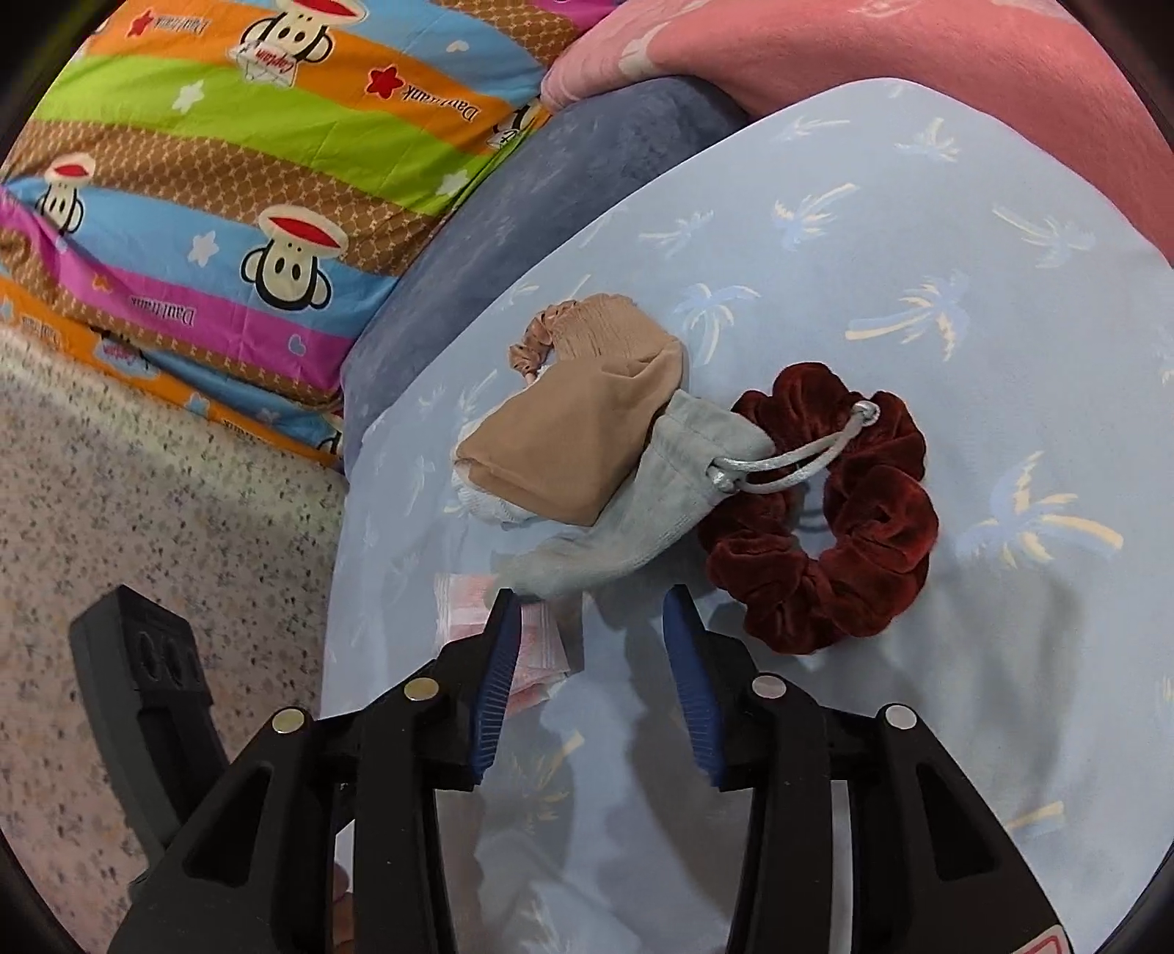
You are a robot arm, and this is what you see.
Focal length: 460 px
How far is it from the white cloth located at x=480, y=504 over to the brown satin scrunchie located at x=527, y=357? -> approx. 10.1 cm
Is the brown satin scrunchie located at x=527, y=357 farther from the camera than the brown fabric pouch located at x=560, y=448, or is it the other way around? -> the brown satin scrunchie
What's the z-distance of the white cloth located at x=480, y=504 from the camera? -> approx. 21.2 cm
